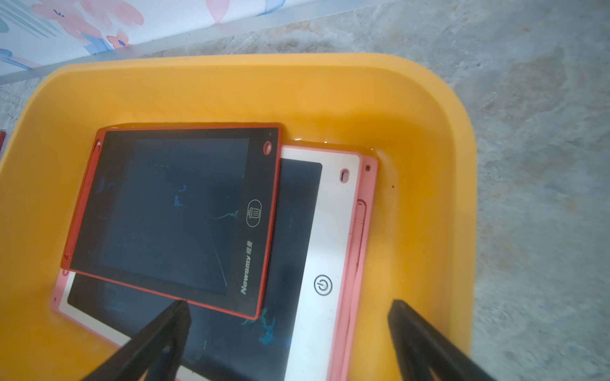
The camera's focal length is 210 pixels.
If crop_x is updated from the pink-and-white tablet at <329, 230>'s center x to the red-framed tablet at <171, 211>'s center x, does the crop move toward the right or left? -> left
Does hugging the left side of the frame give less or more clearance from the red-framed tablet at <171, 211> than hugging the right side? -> less
